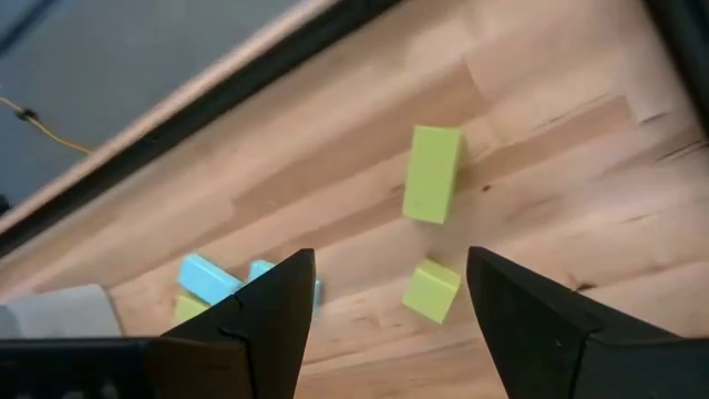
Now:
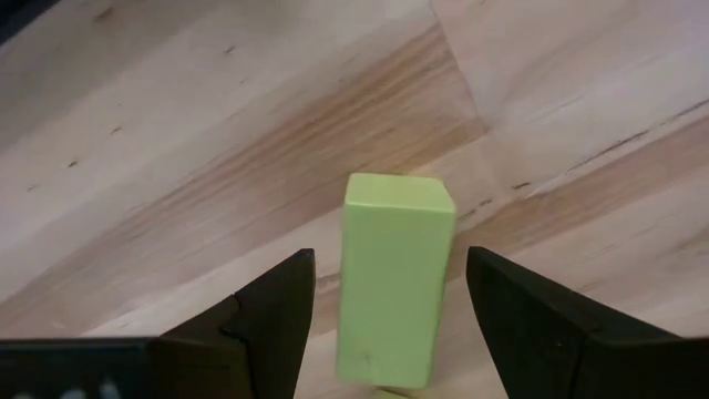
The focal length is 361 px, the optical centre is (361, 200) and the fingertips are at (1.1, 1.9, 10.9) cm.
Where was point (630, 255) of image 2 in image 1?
[573, 181]
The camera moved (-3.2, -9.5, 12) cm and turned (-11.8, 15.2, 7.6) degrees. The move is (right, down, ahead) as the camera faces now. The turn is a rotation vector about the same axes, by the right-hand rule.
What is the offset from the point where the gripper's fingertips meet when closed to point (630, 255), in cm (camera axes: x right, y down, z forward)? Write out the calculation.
Same point in image 1: (573, 181)
Lens distortion: small
With the camera's turn undone = (573, 181) rotated by (11.8, -15.2, -7.6) degrees = (456, 90)
Disparity in x = 456 − 630 = -174 px
Pixels from centre = 456 − 361 = 95 px
Depth = (focal length × move right − pixels from centre × move ahead) / disparity = (361 × (-3.2) − 95 × 12) / (-174) = (-1155.2 − 1140) / (-174) = -2295.2 / (-174) = 13.2 cm
Right of the camera ≈ 10.0 cm
Down from the camera ≈ 2.0 cm
Offset = (right, down, depth) − fingertips = (10.0, 2.0, 13.2) − (1.1, 1.9, 10.9) = (8.9, 0.1, 2.3) cm
Between the fingers? no
